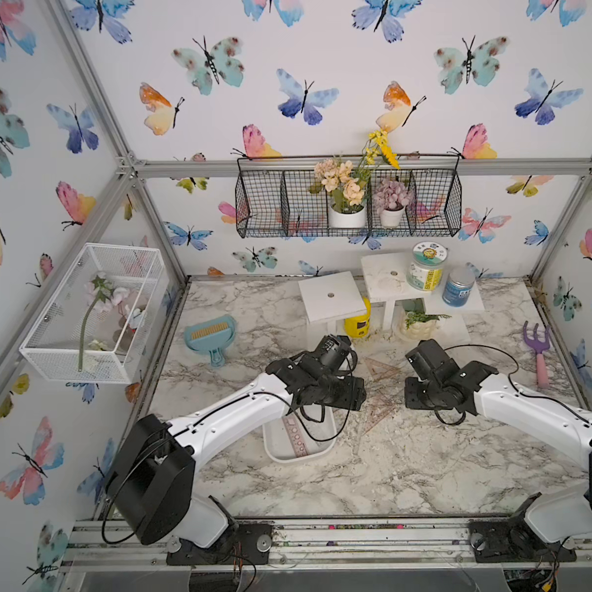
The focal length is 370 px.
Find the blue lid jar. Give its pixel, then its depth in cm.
(456, 290), 90.4 cm
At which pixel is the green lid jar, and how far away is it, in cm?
(425, 271), 84.1 cm
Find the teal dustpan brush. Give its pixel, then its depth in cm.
(204, 338), 107.3 cm
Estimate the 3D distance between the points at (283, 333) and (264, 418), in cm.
56.4
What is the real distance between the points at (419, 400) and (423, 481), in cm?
20.8
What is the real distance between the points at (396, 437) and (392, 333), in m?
0.302
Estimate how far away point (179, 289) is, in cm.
126.4
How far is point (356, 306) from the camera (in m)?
0.950
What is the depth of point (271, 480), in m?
0.839
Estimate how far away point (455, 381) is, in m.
0.620
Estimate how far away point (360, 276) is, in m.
0.953
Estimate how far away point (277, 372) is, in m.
0.598
